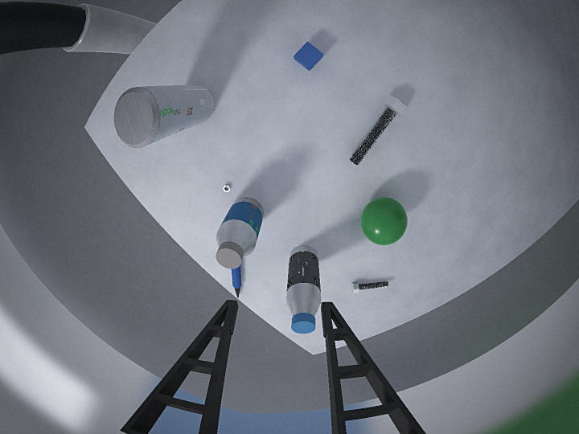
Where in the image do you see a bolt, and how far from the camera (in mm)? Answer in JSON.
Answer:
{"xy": [382, 123], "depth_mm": 242}

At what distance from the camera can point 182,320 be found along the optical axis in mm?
1811

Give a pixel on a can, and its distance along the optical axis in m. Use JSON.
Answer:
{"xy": [160, 112], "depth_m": 0.145}

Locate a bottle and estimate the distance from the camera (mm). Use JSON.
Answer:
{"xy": [239, 231], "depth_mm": 256}

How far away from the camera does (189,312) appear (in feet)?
5.648

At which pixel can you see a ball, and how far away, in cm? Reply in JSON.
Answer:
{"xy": [383, 221], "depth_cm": 26.4}

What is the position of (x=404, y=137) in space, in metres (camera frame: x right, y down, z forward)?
(0.155, -0.107, 0.265)

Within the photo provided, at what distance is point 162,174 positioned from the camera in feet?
1.016

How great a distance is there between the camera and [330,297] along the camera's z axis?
426 millimetres

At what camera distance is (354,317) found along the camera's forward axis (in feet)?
1.506

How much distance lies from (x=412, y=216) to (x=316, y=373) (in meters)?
2.704

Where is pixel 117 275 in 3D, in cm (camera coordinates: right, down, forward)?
(-154.5, 52.2, 158.2)

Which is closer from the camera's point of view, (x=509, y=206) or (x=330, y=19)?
(x=330, y=19)

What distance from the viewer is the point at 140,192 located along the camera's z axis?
0.327 m

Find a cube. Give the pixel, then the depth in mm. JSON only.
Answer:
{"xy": [308, 55], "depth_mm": 205}

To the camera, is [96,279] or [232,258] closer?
[232,258]

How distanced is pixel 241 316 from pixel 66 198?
1772mm

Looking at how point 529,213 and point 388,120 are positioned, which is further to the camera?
point 529,213

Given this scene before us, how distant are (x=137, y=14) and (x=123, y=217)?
4.123 feet

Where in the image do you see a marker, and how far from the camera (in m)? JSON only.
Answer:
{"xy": [236, 280], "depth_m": 0.389}

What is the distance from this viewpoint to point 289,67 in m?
0.232

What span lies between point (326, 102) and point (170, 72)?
212 millimetres

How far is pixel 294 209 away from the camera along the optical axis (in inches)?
12.98
